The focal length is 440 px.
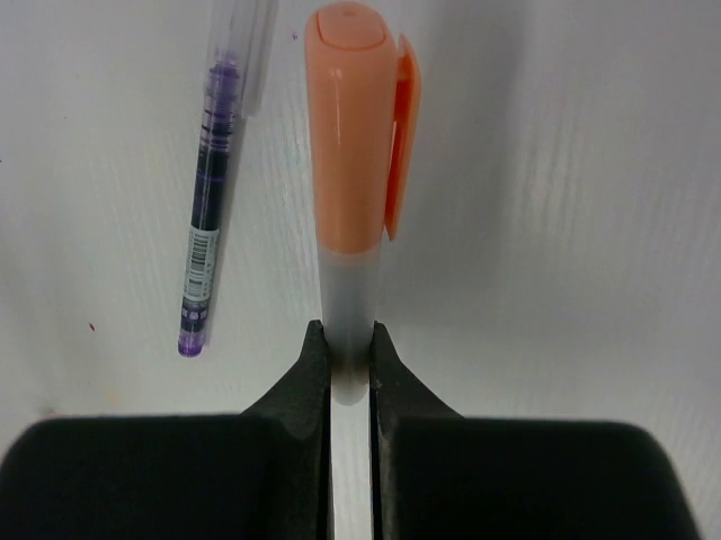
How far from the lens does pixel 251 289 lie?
0.16 metres

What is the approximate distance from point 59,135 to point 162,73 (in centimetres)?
5.1

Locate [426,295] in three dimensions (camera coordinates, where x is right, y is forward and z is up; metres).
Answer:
(0.023, 0.149, -0.008)

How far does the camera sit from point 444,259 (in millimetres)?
142

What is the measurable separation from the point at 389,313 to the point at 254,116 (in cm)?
7.9

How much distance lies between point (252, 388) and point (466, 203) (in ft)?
0.38

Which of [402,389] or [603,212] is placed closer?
[402,389]

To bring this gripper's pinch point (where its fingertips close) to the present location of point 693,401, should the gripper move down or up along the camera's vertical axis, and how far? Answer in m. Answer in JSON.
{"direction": "down", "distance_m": 0.022}

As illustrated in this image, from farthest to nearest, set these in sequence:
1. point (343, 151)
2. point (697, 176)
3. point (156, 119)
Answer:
point (156, 119), point (697, 176), point (343, 151)

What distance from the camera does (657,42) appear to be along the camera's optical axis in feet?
0.35

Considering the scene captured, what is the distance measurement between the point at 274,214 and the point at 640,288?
11.7cm

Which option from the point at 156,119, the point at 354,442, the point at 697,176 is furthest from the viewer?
the point at 354,442

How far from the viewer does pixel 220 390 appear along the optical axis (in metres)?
0.19

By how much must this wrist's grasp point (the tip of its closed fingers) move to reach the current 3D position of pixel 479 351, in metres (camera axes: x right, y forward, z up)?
(0.044, 0.003, -0.007)

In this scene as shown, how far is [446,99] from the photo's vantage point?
0.404ft

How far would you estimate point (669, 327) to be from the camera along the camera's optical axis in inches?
5.28

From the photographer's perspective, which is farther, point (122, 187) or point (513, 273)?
point (122, 187)

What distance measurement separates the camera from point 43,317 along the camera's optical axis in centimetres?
19.7

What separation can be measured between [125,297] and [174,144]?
0.234ft

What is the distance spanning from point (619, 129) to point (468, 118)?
40 mm

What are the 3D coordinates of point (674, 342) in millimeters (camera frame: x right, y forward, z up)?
(99, 136, -22)

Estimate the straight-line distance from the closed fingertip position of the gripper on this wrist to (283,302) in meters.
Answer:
0.03

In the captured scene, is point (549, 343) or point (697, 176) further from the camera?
point (549, 343)

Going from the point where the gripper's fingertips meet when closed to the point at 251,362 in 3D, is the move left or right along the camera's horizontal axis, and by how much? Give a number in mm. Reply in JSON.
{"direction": "left", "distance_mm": 41}

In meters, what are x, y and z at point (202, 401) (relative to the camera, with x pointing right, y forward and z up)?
(-0.069, 0.194, -0.058)

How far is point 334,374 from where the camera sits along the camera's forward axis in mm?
133

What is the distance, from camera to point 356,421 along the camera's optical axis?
0.584 feet
